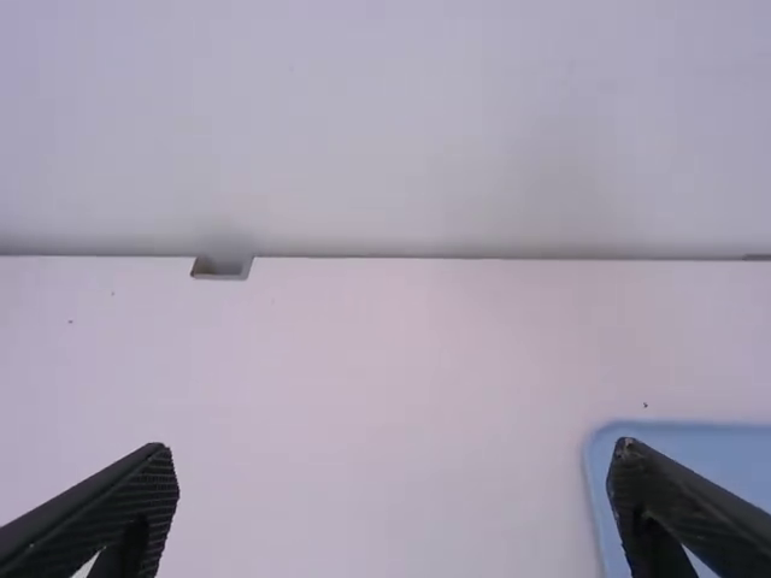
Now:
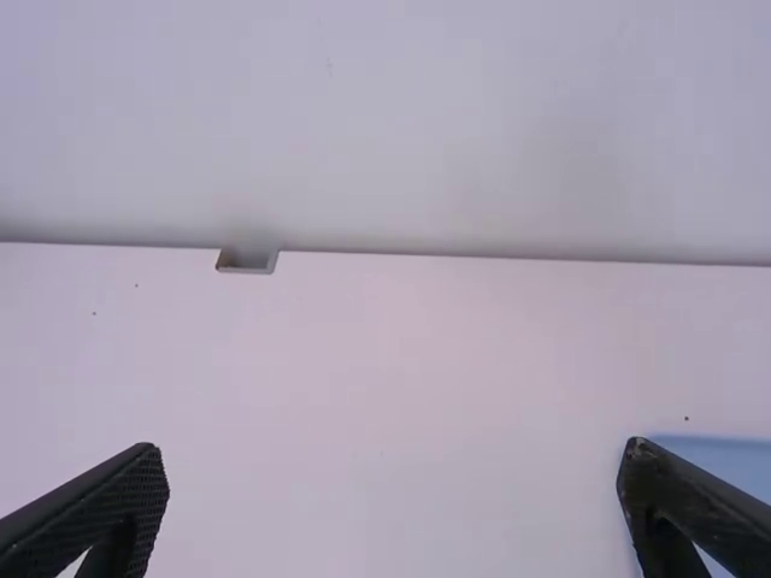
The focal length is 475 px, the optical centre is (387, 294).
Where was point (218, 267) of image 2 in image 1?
[193, 275]
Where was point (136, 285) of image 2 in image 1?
[112, 294]
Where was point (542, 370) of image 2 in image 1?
[509, 364]
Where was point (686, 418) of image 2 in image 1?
[645, 405]
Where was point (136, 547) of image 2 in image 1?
on the gripper
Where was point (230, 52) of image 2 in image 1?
[198, 64]
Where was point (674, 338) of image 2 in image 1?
[634, 330]
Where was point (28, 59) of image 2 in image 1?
out of view
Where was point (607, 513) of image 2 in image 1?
[572, 498]
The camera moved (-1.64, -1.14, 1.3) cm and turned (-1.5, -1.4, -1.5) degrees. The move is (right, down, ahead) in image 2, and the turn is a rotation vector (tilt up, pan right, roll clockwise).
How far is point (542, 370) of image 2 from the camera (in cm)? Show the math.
In image 1: (509, 364)
Lens distortion: small
With the camera's turn undone = (509, 364) rotated by (1.5, 1.4, 1.5) degrees = (519, 355)
Shift in x = 519 - 542 = -23 px
Pixels from centre = 519 - 387 = 132 px
Depth = (focal length * move right - pixels from centre * move ahead) / shift = (475 * (-1.64) - 132 * 1.3) / (-23) = (-779 - 171.6) / (-23) = -950.6 / (-23) = 41.3 cm
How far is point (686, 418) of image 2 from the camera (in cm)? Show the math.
In image 1: (645, 405)
Lens distortion: small
With the camera's turn undone = (645, 405) rotated by (1.5, 1.4, 1.5) degrees = (656, 400)
Shift in x = 656 - 686 = -30 px
Pixels from centre = 656 - 387 = 269 px
Depth = (focal length * move right - pixels from centre * move ahead) / shift = (475 * (-1.64) - 269 * 1.3) / (-30) = (-779 - 349.7) / (-30) = -1128.7 / (-30) = 37.6 cm
